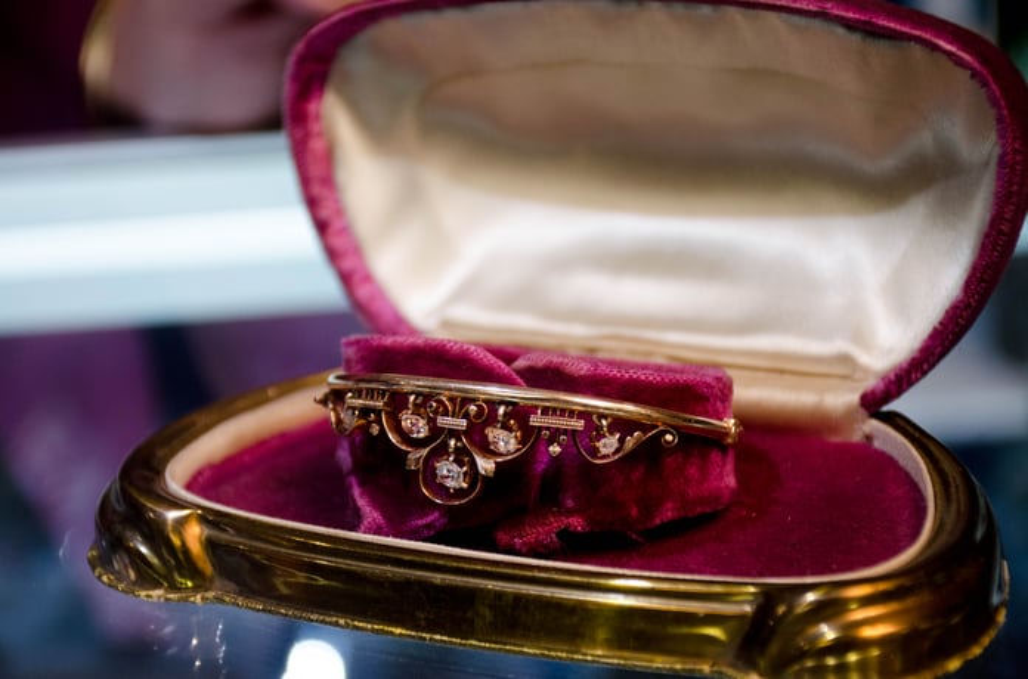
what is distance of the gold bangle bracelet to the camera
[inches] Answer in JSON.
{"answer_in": 9.0}
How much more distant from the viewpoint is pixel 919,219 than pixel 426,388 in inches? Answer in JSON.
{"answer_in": 1.6}
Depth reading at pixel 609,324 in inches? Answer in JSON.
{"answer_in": 12.1}
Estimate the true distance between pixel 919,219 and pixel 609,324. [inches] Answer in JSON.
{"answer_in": 2.6}
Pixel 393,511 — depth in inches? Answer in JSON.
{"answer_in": 9.5}
